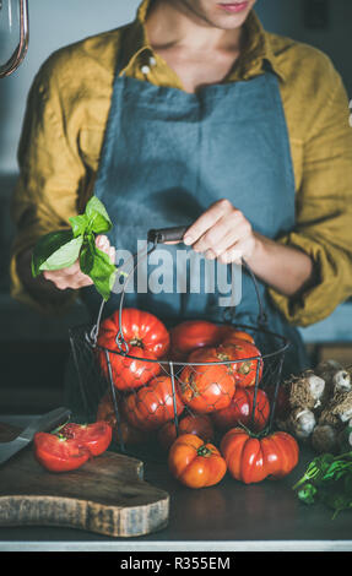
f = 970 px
**In this image, is the apron bib narrower than 0.14 m? Return JSON.**
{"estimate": false}

**To grasp the orange tomato at (195, 462), what opening width is needed in meters? Return JSON.**
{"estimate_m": 0.07}

**Does the wire basket fit in 0.13 m of space side to side? Return JSON.**
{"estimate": false}

**For the red tomato at (139, 344), is its width over 0.13 m? Return JSON.**
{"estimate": false}

**Length of the straight line joining the wire basket at (178, 378) and the basil sprig at (79, 248) in meters? Return JSON.**
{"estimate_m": 0.20}

**The basil sprig at (79, 248) — how wide is it in reality in meters? Return JSON.**
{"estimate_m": 0.11}

